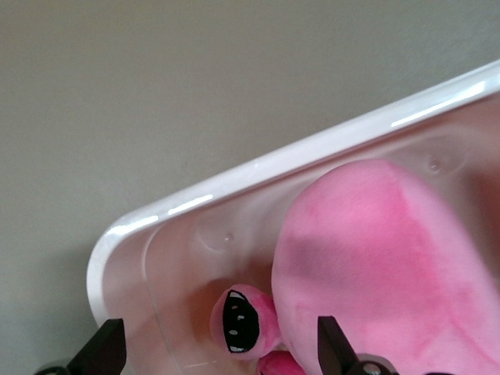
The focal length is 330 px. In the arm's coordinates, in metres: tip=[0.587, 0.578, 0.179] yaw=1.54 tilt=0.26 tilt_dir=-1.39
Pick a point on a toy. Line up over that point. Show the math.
Toy: pixel (386, 262)
Spot straight below the gripper: (274, 236)
Offset right in the image ≈ 0.083 m
Offset up in the image ≈ 0.022 m (as if seen from straight overhead; perspective puts the point's pixel below the landing spot)
Image right, in the arm's axes = (cos(yaw), sin(yaw)) = (cos(1.54), sin(1.54)) = (0.031, 1.000)
Image up, in the arm's axes = (-sin(yaw), cos(yaw)) = (-1.000, 0.031)
Move = offset right × image right + offset up × image up = 0.083 × (0.031, 1.000) + 0.022 × (-1.000, 0.031) = (-0.019, 0.084) m
Target = tip + move = (0.587, 0.578) + (-0.019, 0.084) = (0.568, 0.662) m
Length of the move = √((-0.019)² + 0.084²) = 0.086 m
Lined up before moving (within 0.02 m)? 0.086 ≥ 0.02, so no
